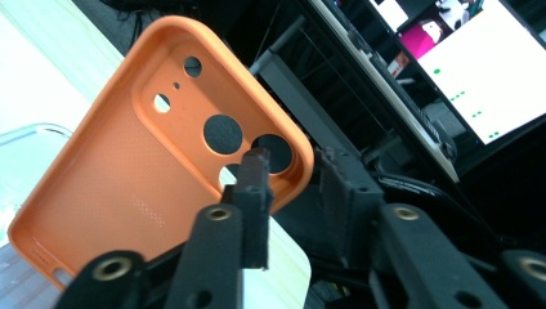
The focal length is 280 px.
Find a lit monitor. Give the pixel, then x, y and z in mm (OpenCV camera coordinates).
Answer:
(489, 71), at (875, -332, 1115)

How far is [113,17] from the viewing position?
1344 mm

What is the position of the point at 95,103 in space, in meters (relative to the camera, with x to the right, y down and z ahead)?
(-0.066, -0.019, 0.103)

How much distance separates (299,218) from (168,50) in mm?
720

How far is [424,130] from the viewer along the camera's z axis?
107.0 centimetres

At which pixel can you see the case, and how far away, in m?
(129,179), 0.102 m

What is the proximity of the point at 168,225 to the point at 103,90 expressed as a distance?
56 millimetres

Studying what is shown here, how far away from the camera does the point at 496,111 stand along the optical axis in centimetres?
113.2

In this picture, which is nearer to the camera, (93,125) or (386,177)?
(93,125)

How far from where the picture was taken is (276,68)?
1496 mm

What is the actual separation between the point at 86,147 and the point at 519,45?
4.761 feet

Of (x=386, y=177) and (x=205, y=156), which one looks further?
(x=386, y=177)

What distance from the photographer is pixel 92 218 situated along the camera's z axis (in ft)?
0.429

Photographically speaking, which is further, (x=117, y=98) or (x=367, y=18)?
(x=367, y=18)

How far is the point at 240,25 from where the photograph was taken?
153.9 centimetres

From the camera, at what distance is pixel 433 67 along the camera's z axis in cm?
120.9

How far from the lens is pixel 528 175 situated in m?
0.897

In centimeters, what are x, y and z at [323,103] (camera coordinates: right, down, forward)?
(31.2, -30.5, 169.5)

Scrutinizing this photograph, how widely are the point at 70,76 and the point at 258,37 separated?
1463 mm
